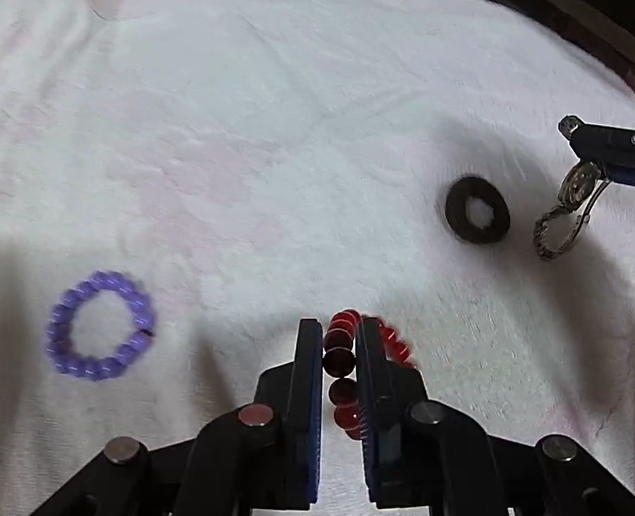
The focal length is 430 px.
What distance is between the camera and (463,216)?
23.5cm

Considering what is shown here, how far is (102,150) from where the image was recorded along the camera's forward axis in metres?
0.24

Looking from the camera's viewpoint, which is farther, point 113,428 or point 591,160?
point 591,160

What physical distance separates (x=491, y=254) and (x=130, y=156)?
221 mm

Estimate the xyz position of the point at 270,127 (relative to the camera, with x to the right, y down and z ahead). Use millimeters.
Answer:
(-31, -84, 268)

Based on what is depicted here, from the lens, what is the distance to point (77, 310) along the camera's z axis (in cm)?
18.0

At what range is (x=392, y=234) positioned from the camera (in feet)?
0.75

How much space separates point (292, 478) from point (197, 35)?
388 millimetres

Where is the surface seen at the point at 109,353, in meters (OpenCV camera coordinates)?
(-0.092, 0.044, 0.172)

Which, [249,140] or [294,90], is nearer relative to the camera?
[249,140]

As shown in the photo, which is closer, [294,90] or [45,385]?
[45,385]

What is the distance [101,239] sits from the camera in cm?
20.3

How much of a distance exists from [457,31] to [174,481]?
52.0 cm

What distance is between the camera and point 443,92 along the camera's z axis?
1.089ft

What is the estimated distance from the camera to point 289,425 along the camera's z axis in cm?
8.0

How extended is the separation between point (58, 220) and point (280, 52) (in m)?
0.23

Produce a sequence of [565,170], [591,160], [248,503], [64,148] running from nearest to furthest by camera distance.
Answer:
1. [248,503]
2. [591,160]
3. [64,148]
4. [565,170]

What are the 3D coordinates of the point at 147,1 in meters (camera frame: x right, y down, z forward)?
(-0.203, -0.294, 0.409)

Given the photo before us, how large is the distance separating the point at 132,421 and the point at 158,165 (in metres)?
0.14

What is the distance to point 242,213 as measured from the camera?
22.2cm

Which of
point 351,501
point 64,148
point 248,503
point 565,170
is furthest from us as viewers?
point 565,170

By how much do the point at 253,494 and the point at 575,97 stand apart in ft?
1.62

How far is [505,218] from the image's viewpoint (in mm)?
239
